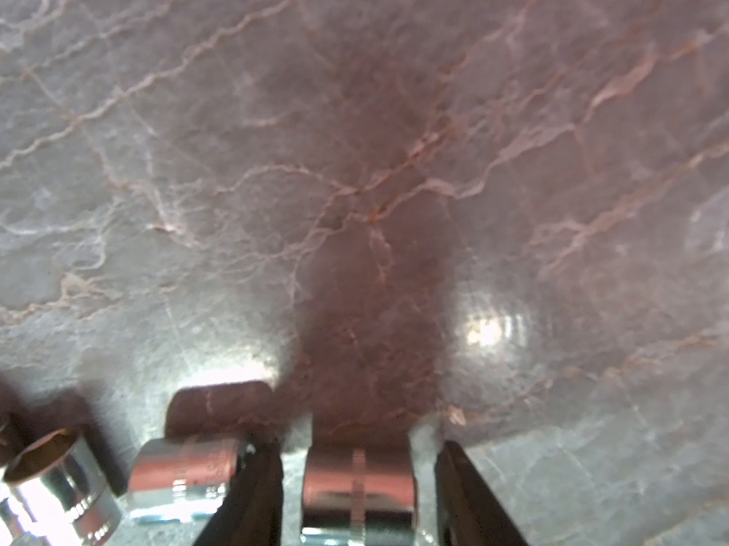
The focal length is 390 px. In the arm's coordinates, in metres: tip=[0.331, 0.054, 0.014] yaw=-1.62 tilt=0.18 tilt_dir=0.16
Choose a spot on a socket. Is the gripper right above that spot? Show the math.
Socket: pixel (356, 495)
Where the gripper would land: (355, 470)
Offset right in the image: about 0.001 m
Offset up in the image: about 0.003 m
Image right, in the arm's axes = (cos(yaw), sin(yaw)) = (cos(-1.62), sin(-1.62)) = (-0.049, -0.999)
Image up, in the arm's axes = (-sin(yaw), cos(yaw)) = (0.999, -0.049)
Move = offset right * image right + offset up * image up = 0.001 * (-0.049, -0.999) + 0.003 * (0.999, -0.049) = (0.003, -0.001) m
Goal = tip + move = (0.331, 0.054) + (0.003, -0.001) = (0.334, 0.053) m
Distance to move = sqrt(0.003^2 + (-0.001)^2) = 0.003 m
Lined up (within 0.02 m)? 0.003 < 0.02, so yes
